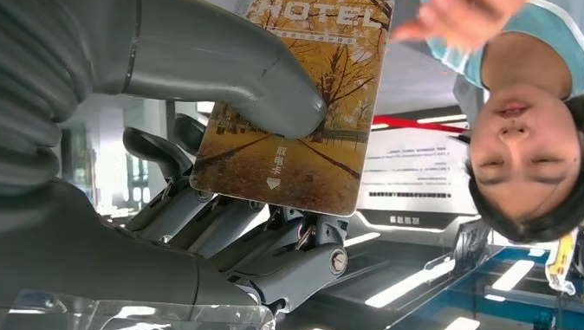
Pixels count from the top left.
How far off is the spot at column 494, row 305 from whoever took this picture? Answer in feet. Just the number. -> 10.5
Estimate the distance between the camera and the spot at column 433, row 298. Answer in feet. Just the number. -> 10.8
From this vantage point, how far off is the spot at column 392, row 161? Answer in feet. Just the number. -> 20.8
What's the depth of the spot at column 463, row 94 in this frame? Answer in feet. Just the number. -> 9.1
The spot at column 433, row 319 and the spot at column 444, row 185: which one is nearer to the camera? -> spot at column 433, row 319
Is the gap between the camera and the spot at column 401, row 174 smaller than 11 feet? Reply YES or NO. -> NO.
